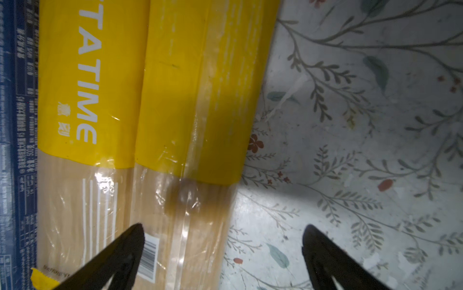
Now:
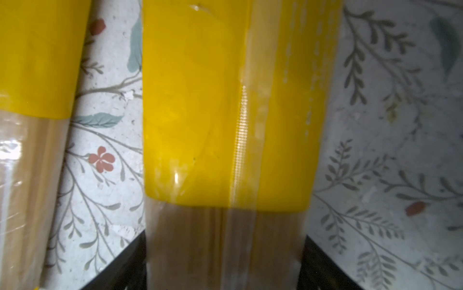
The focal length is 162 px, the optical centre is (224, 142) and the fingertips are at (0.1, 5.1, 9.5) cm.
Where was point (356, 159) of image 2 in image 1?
[333, 157]
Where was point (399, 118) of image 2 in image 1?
[357, 124]
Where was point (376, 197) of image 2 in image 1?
[354, 181]
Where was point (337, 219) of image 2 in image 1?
[329, 201]
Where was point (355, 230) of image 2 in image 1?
[344, 207]
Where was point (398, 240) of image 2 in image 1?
[378, 210]
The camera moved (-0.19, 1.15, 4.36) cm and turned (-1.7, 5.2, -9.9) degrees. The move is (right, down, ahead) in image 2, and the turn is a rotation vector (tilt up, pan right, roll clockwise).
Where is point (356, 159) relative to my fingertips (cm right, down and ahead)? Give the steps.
Same point in image 1: (333, 157)
Lens distortion: small
Without the rotation = (333, 157) rotated by (1.7, -5.2, 9.9) degrees = (309, 168)
Disparity in x = 309 − 356 = -47 px
Pixels from centre = 309 − 224 = 85 px
Depth = (focal length × move right − pixels from centre × move ahead) ÷ disparity = (162 × (-0.19) − 85 × 4.36) ÷ (-47) = (-30.78 − 370.6) ÷ (-47) = -401.38 ÷ (-47) = 8.5 cm
Right of the camera = (x − centre x) × depth ÷ focal length = (356 − 224) × 8.5 ÷ 162 = 6.9 cm
Down from the camera = (y − centre y) × depth ÷ focal length = (159 − 142) × 8.5 ÷ 162 = 0.9 cm
Offset = (right, down, depth) − fingertips = (6.9, 0.9, 8.5) − (0.1, 5.1, 9.5) = (6.8, -4.2, -1.0) cm
Would the fingertips close on that exact spot? no
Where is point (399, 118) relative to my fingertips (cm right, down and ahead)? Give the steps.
Same point in image 1: (357, 124)
Lens distortion: small
Without the rotation = (357, 124) rotated by (1.7, -5.2, 9.9) degrees = (336, 141)
Disparity in x = 336 − 399 = -63 px
Pixels from centre = 336 − 224 = 112 px
Depth = (focal length × move right − pixels from centre × move ahead) ÷ disparity = (162 × (-0.19) − 112 × 4.36) ÷ (-63) = (-30.78 − 488.32) ÷ (-63) = -519.1 ÷ (-63) = 8.2 cm
Right of the camera = (x − centre x) × depth ÷ focal length = (399 − 224) × 8.2 ÷ 162 = 8.9 cm
Down from the camera = (y − centre y) × depth ÷ focal length = (118 − 142) × 8.2 ÷ 162 = -1.2 cm
Offset = (right, down, depth) − fingertips = (8.9, -1.2, 8.2) − (0.1, 5.1, 9.5) = (8.8, -6.3, -1.3) cm
Would the fingertips close on that exact spot? no
